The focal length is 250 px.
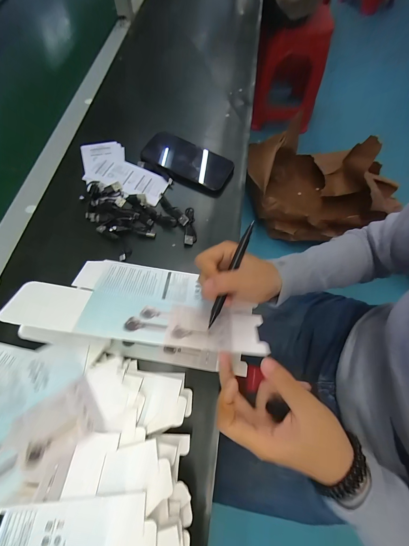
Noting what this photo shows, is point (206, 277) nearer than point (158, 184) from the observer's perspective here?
Yes

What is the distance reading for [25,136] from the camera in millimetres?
1027

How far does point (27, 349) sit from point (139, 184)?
0.27 m

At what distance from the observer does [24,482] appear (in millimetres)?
202

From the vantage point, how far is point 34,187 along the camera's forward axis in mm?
369

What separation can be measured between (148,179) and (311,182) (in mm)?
1216

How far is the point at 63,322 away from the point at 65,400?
0.07m

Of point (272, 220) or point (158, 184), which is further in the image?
point (272, 220)

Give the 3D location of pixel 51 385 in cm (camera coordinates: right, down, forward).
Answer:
(-15.4, 11.3, 25.1)

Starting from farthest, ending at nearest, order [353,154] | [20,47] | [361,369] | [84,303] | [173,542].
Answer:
[353,154]
[20,47]
[361,369]
[84,303]
[173,542]

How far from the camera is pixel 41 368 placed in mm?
263

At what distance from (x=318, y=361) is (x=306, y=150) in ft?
5.45

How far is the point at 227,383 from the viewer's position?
21.7cm

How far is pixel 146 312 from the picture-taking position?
0.28m

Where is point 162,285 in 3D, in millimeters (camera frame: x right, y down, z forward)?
(-54, 15, 316)

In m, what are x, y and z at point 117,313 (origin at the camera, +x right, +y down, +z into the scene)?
(-0.095, 0.045, 0.274)

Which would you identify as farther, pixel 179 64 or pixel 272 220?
pixel 272 220

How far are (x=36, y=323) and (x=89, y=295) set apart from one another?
0.191 feet

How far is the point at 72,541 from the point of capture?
178 mm

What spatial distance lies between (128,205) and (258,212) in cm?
86.9

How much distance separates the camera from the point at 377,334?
14.05 inches

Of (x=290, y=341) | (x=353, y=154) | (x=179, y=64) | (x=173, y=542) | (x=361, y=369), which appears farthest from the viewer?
(x=353, y=154)

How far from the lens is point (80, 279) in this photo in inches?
11.82
